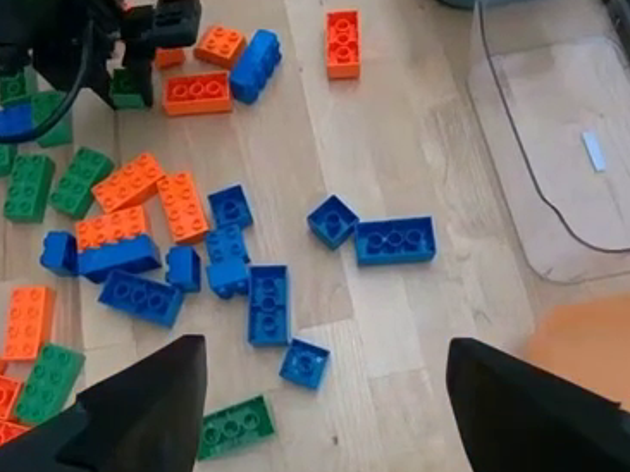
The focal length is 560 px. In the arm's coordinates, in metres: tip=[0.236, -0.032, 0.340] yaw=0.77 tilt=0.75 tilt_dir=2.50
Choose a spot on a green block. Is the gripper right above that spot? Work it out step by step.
Green block: at (238, 426)
Spot straight below the gripper: (363, 450)
Gap right in the picture ≈ -0.093 m
Gap up in the picture ≈ 0.016 m
Picture right, in the arm's axes = (cos(yaw), sin(yaw)) = (cos(0.77), sin(0.77)) = (0.718, 0.696)
Picture up, in the arm's axes = (-sin(yaw), cos(yaw)) = (-0.696, 0.718)
Move = gap right * picture right + gap up * picture up = -0.093 * (0.718, 0.696) + 0.016 * (-0.696, 0.718) = (-0.078, -0.053) m
Goal = tip + move = (0.236, -0.032) + (-0.078, -0.053) = (0.158, -0.085) m
Distance to move = sqrt((-0.078)^2 + (-0.053)^2) = 0.094 m
Lined up (within 0.02 m)? 0.094 >= 0.02, so no
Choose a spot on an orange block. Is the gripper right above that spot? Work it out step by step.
Orange block: at (124, 190)
Spot straight below the gripper: (363, 450)
Gap right in the picture ≈ -0.201 m
Gap up in the picture ≈ 0.222 m
Picture right, in the arm's axes = (cos(yaw), sin(yaw)) = (cos(0.77), sin(0.77)) = (0.718, 0.696)
Picture up, in the arm's axes = (-sin(yaw), cos(yaw)) = (-0.696, 0.718)
Move = gap right * picture right + gap up * picture up = -0.201 * (0.718, 0.696) + 0.222 * (-0.696, 0.718) = (-0.299, 0.019) m
Goal = tip + move = (0.236, -0.032) + (-0.299, 0.019) = (-0.063, -0.013) m
Distance to move = sqrt((-0.299)^2 + 0.019^2) = 0.300 m
Lined up (within 0.02 m)? 0.300 >= 0.02, so no
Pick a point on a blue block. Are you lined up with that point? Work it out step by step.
Blue block: at (138, 297)
Spot straight below the gripper: (363, 450)
Gap right in the picture ≈ -0.182 m
Gap up in the picture ≈ 0.123 m
Picture right, in the arm's axes = (cos(yaw), sin(yaw)) = (cos(0.77), sin(0.77)) = (0.718, 0.696)
Picture up, in the arm's axes = (-sin(yaw), cos(yaw)) = (-0.696, 0.718)
Move = gap right * picture right + gap up * picture up = -0.182 * (0.718, 0.696) + 0.123 * (-0.696, 0.718) = (-0.216, -0.038) m
Goal = tip + move = (0.236, -0.032) + (-0.216, -0.038) = (0.020, -0.070) m
Distance to move = sqrt((-0.216)^2 + (-0.038)^2) = 0.219 m
Lined up (within 0.02 m)? 0.219 >= 0.02, so no
